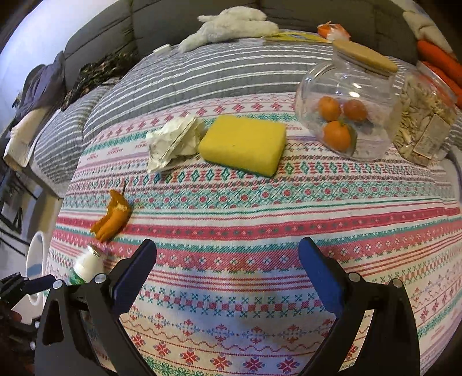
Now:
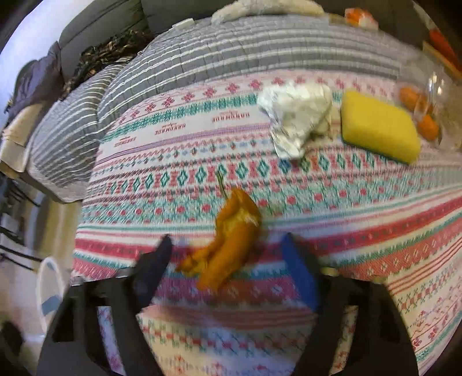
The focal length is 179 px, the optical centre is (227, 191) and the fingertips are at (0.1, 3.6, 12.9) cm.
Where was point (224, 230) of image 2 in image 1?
[111, 212]
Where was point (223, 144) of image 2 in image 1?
[134, 164]
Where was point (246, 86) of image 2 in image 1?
[163, 119]
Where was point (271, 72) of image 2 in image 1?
[186, 105]
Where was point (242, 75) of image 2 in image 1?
[168, 109]
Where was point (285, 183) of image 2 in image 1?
[152, 190]
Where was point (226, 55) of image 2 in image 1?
[161, 92]
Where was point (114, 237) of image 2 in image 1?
[75, 215]
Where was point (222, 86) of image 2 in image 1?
[150, 120]
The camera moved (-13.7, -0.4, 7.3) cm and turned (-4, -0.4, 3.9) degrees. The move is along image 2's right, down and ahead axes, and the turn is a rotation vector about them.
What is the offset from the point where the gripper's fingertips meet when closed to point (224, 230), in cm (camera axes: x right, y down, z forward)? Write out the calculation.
Match in image 1: (111, 212)
Lens distortion: too large to triangulate
Depth: about 11.7 cm
Right of the camera = (x - centre x) * depth / focal length = (224 - 227) * 11.7 / 179 = -0.2 cm
Down from the camera = (y - centre y) * depth / focal length = (230 - 191) * 11.7 / 179 = 2.5 cm
Offset = (right, down, depth) - fingertips = (-0.2, 2.5, 11.7) - (0.1, 3.6, 12.9) = (-0.3, -1.1, -1.2) cm
Would the fingertips close on that exact spot? maybe
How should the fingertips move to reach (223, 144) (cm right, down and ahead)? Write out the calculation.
Match in image 1: (134, 164)
Lens distortion: too large to triangulate
Depth: about 16.3 cm
Right of the camera = (x - centre x) * depth / focal length = (223 - 227) * 16.3 / 179 = -0.4 cm
Down from the camera = (y - centre y) * depth / focal length = (144 - 191) * 16.3 / 179 = -4.3 cm
Offset = (right, down, depth) - fingertips = (-0.4, -4.3, 16.3) - (0.1, 3.6, 12.9) = (-0.5, -7.9, 3.4) cm
Would the fingertips close on that exact spot? no
